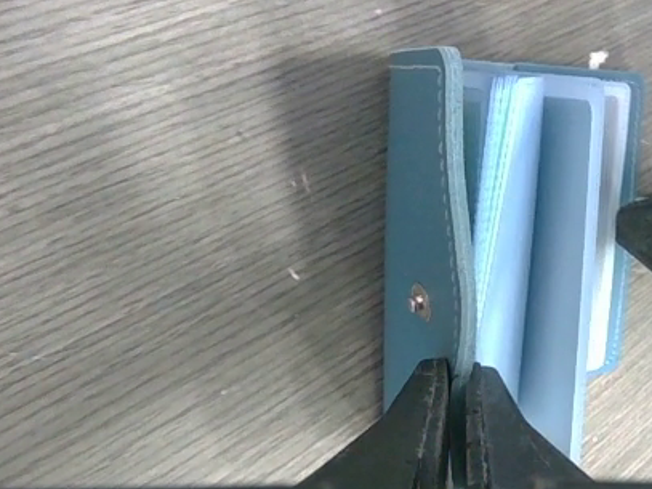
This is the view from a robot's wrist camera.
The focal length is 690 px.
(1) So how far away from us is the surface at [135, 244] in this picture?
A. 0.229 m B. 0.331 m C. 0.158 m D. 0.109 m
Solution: C.
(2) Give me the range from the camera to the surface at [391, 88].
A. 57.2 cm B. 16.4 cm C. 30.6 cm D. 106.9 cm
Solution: B.
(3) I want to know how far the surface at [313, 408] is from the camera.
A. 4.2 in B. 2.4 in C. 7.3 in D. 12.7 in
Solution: C.
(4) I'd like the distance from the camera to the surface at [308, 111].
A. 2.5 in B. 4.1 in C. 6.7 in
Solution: C.
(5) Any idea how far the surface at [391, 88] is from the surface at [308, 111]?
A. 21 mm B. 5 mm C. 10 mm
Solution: A.
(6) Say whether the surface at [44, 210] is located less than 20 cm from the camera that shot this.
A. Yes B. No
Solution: A.
